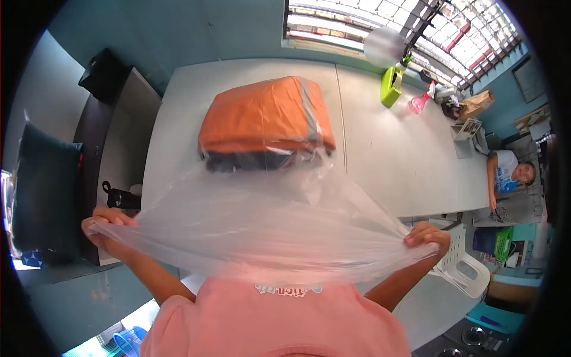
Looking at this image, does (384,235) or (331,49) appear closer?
(384,235)

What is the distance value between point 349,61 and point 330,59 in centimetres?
9.9

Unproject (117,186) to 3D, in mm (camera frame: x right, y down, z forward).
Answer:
(-843, 30, 663)

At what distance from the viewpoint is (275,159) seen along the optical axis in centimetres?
38.9

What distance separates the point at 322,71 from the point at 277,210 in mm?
682

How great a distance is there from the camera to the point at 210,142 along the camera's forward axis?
1.362 ft

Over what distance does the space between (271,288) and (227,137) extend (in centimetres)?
32.6

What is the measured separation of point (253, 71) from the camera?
66.0cm

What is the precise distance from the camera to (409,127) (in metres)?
0.648

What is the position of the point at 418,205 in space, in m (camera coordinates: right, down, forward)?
(0.575, 0.105, 0.590)

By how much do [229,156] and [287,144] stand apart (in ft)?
0.455

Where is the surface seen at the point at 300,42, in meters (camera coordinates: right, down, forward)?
(0.085, -0.587, 0.613)

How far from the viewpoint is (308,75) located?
26.24 inches

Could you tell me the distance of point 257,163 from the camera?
400mm

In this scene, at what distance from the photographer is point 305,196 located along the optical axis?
1.020ft

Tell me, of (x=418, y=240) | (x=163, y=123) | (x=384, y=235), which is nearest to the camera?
(x=418, y=240)

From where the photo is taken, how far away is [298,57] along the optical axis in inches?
26.09

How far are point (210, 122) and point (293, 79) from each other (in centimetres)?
27.5

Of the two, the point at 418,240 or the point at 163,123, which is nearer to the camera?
the point at 418,240

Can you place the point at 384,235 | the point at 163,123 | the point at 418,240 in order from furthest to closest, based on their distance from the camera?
1. the point at 163,123
2. the point at 384,235
3. the point at 418,240

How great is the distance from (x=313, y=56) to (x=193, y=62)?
0.546 m

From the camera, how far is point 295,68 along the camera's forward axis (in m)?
0.670
